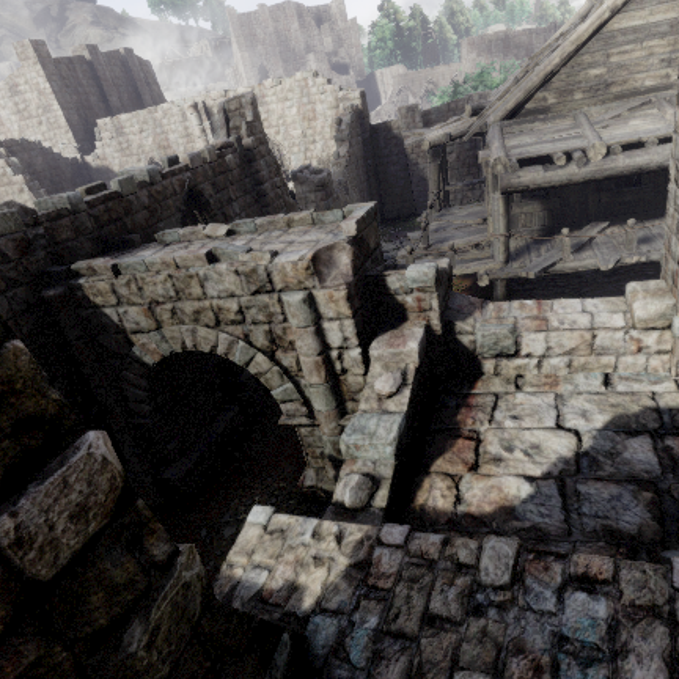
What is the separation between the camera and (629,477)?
5.77 metres

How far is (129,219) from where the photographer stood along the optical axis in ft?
37.1

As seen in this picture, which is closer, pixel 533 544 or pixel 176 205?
pixel 533 544

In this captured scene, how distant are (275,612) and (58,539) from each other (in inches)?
115

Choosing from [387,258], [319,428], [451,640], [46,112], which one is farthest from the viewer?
[46,112]

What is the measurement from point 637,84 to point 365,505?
1322 centimetres

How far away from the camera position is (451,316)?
27.3 feet

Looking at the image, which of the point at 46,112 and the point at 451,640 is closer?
the point at 451,640

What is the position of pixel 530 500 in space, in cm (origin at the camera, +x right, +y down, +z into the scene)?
(232, 195, 583)

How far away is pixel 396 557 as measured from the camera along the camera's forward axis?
13.9ft

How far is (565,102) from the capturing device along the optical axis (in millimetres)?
13342

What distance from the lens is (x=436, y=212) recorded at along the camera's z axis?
63.7 ft

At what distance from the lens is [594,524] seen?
5314 millimetres

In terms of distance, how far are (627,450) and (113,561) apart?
6092mm

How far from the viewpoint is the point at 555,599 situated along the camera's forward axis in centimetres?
337

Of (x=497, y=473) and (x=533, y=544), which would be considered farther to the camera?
(x=497, y=473)

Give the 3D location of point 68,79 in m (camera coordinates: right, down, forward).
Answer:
(-17.98, -17.39, 36.02)

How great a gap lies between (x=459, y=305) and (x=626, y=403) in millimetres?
3032

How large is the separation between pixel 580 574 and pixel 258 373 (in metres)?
6.02

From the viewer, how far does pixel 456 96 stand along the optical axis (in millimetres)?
43360

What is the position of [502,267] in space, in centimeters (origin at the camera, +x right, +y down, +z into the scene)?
(430, -186, 1292)

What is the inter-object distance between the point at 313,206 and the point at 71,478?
21.3 meters

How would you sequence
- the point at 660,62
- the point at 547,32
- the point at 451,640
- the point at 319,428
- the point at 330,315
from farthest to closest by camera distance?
the point at 547,32, the point at 660,62, the point at 319,428, the point at 330,315, the point at 451,640
